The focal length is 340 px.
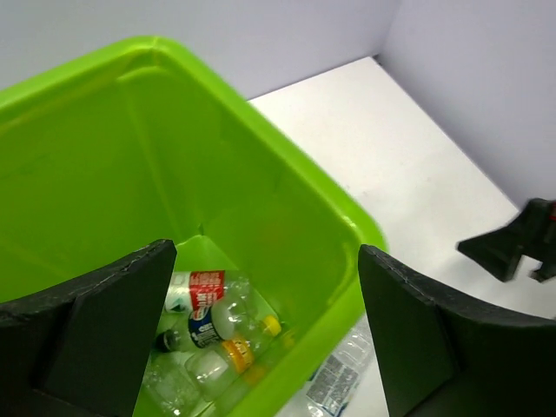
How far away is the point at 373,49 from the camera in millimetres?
882

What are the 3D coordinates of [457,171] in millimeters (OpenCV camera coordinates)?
(391, -88, 740)

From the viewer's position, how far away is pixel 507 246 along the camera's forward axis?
392 millimetres

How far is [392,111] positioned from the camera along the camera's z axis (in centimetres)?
80.6

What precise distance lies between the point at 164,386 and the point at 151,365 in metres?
0.035

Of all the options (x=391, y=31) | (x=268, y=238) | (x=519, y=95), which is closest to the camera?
(x=268, y=238)

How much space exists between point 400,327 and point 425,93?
877mm

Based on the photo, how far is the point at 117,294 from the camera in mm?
100

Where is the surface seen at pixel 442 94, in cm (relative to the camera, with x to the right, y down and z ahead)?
(38.7, -27.6, 79.7)

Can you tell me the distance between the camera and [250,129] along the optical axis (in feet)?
0.879

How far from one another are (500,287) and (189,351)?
560 millimetres

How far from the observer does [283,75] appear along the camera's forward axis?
2.557ft

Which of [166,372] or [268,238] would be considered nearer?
[268,238]

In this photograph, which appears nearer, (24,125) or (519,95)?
(24,125)

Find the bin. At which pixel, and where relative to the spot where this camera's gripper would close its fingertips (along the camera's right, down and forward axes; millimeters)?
(88, 174), offset (-187, -55, 196)

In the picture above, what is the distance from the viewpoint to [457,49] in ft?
2.358

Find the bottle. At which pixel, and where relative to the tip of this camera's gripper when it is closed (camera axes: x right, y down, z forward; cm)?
(334, 378), offset (8.6, 21.8, 32.8)

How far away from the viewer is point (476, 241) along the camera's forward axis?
0.426 metres

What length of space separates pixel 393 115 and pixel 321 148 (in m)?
0.209
